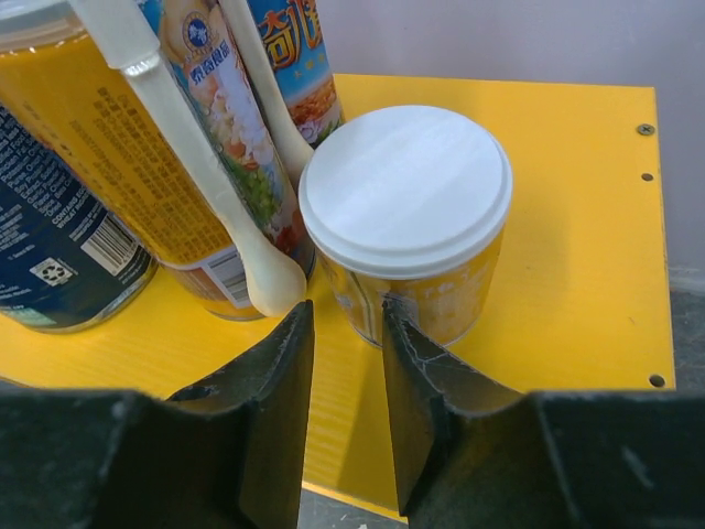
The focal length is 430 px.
> closer one? the can near column 72, row 267 / the pale lid near column 404, row 192
the pale lid
> Does the pale lid near column 404, row 192 fit in 1 inch of space side to side? Reply YES or NO.
NO
